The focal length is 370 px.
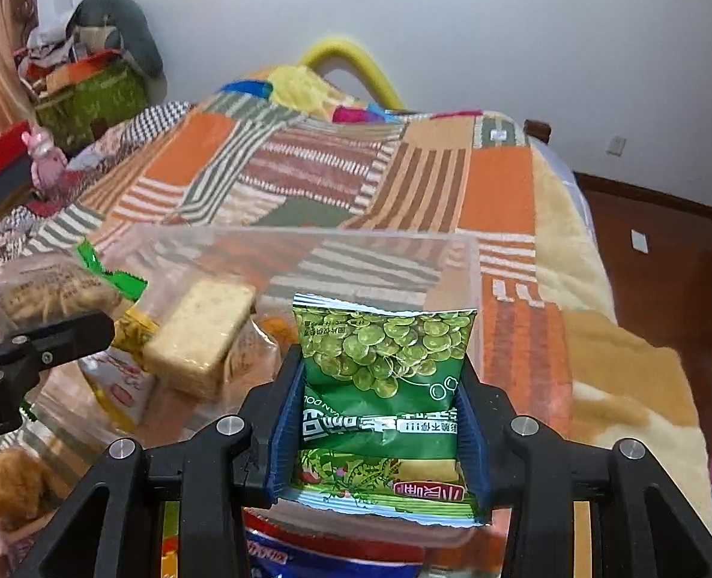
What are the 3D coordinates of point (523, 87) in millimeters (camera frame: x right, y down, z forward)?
(662, -797, 1204)

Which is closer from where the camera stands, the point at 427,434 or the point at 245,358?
the point at 427,434

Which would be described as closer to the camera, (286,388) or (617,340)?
(286,388)

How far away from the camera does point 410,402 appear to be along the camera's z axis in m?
0.096

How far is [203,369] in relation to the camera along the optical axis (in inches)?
7.66

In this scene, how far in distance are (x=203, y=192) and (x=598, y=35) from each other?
4.878 feet

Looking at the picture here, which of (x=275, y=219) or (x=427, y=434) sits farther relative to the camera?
(x=275, y=219)

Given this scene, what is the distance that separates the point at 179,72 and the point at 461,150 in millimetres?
1512

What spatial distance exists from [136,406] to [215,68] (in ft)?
5.328

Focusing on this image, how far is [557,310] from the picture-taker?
0.238 metres

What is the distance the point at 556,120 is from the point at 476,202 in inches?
47.47

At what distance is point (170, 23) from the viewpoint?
3.881ft

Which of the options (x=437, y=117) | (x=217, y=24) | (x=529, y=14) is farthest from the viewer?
(x=217, y=24)

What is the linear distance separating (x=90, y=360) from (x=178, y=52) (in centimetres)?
169.4

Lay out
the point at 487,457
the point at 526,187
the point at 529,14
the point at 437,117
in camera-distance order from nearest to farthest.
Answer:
the point at 487,457
the point at 526,187
the point at 437,117
the point at 529,14

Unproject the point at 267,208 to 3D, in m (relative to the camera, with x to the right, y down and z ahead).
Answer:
(-0.116, -0.104, 0.466)

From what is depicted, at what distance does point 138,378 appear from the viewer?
210mm

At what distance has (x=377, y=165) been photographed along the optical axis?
527 millimetres

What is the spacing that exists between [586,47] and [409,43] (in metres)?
0.716

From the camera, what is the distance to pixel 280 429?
0.257 ft

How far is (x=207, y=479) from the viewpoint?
6.0 centimetres

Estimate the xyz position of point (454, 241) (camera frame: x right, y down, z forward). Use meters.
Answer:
(0.054, -0.026, 0.198)

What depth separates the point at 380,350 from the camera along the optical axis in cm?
10.0
